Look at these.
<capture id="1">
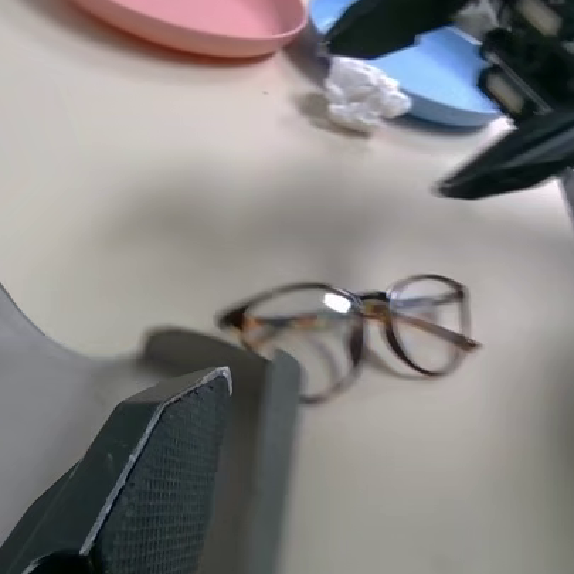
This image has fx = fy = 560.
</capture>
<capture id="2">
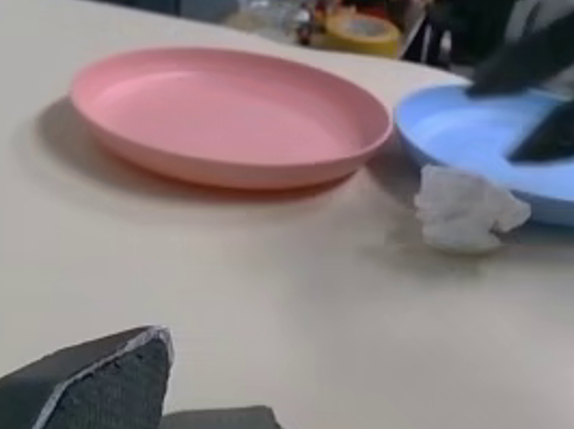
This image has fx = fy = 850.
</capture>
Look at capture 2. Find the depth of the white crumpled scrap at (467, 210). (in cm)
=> Around 45 cm.
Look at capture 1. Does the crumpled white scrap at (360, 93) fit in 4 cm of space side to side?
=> Nope.
